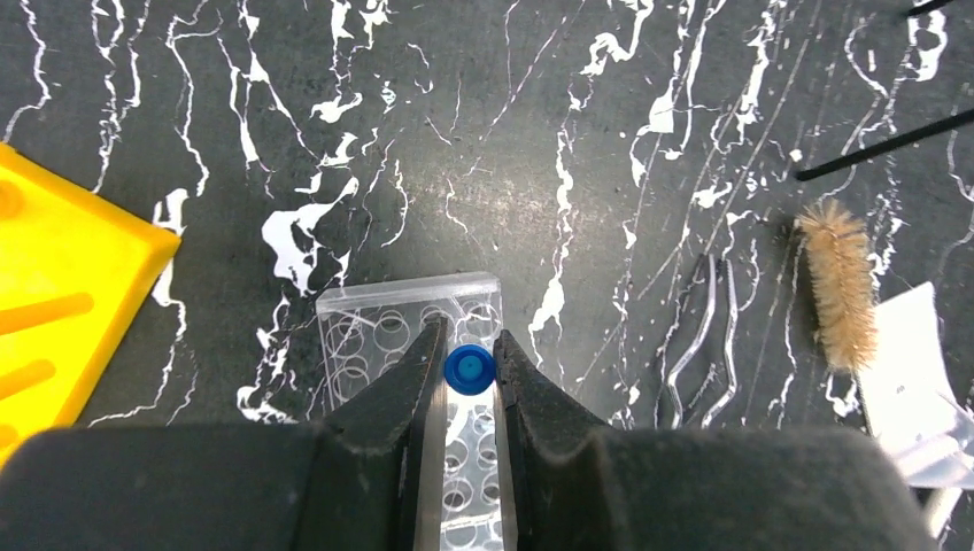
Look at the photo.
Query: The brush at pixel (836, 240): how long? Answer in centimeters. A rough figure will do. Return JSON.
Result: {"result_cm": 9}
